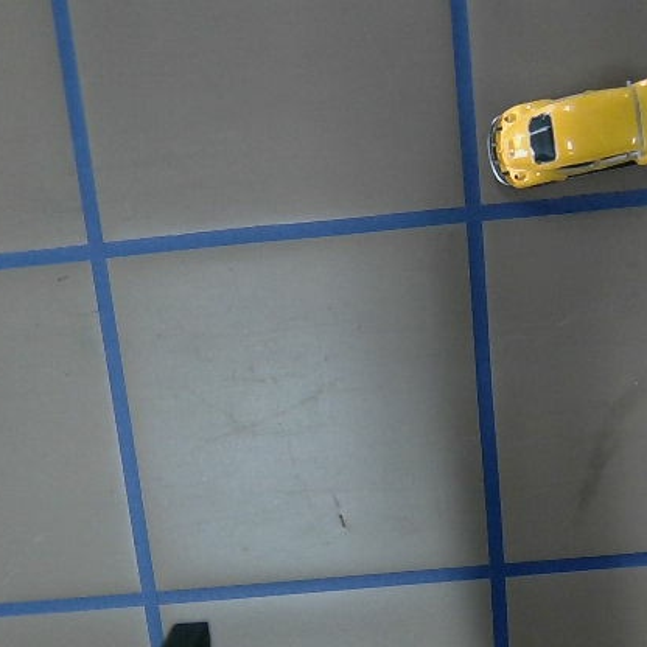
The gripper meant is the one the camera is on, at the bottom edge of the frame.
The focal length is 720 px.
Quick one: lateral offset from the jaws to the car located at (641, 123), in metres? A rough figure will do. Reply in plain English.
Measured left/right from the fingertips, the car located at (641, 123) sits 0.14 metres right.
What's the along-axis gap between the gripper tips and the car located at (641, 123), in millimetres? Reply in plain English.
The axial distance from the jaws to the car located at (641, 123) is 270 millimetres.
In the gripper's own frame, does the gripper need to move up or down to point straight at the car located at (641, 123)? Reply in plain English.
In gripper coordinates, the vertical direction toward the car located at (641, 123) is up.
